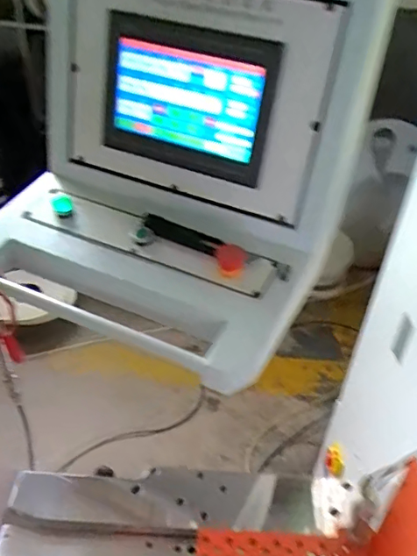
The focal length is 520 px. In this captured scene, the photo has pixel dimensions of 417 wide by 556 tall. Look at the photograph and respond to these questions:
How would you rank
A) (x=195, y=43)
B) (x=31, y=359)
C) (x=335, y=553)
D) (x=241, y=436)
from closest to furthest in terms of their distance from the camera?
(x=335, y=553)
(x=195, y=43)
(x=241, y=436)
(x=31, y=359)

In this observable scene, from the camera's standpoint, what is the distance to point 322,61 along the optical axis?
2.299 ft

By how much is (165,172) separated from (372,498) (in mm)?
547

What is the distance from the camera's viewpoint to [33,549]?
68.7cm

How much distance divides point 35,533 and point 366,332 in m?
0.843

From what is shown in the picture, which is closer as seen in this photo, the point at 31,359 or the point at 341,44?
the point at 341,44

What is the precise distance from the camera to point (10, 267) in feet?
2.609

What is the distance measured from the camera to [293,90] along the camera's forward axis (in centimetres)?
72.3

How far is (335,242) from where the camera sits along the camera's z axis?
2673 mm

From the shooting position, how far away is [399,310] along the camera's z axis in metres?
1.060

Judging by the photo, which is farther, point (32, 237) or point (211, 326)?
point (32, 237)

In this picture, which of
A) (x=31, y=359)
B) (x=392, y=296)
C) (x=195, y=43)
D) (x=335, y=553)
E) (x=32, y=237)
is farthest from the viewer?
(x=31, y=359)

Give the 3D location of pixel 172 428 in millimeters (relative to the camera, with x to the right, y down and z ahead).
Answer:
(-147, 610, 2060)

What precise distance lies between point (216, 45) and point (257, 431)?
1.588 metres

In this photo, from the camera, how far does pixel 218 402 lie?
2101mm

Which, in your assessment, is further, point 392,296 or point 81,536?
point 392,296

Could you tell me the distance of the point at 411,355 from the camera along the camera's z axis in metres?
0.994

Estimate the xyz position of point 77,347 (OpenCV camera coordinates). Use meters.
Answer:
(-0.586, 0.315, 2.317)

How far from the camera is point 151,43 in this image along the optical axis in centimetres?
75.4

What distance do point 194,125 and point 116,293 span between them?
27.7 centimetres

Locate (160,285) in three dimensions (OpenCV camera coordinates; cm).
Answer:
(-6.7, 1.1, 73.3)

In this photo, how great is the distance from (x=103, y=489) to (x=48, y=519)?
0.276ft

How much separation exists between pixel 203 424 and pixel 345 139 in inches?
60.73
